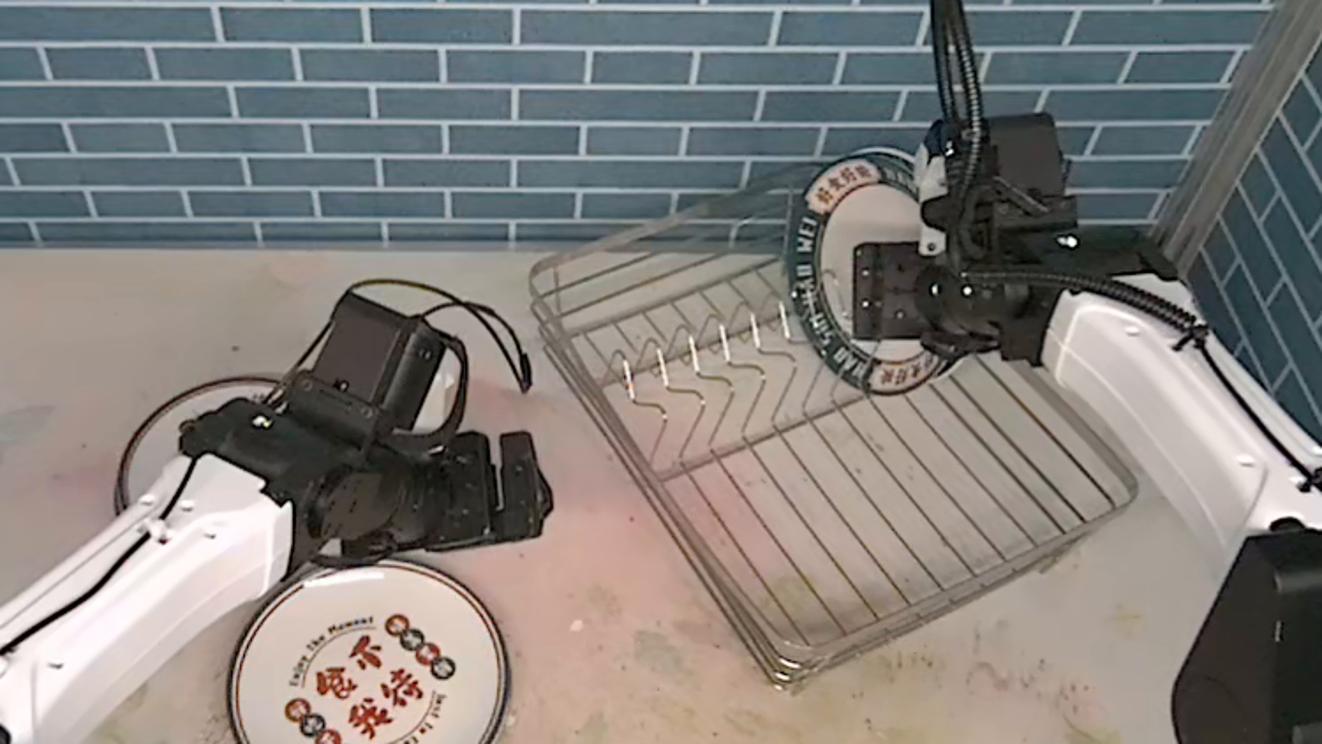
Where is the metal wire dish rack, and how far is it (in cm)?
(824, 508), 103.2 cm
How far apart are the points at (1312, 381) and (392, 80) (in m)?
0.813
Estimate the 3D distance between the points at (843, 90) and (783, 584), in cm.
43.5
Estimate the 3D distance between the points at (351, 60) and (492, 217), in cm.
22.1
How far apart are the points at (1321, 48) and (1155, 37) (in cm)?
12.4
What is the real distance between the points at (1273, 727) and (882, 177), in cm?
60.2
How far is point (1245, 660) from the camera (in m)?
0.523
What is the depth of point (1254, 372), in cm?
115.2
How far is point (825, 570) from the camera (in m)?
1.003
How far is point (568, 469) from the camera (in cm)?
107.7
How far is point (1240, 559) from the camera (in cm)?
51.7
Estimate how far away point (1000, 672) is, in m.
0.961
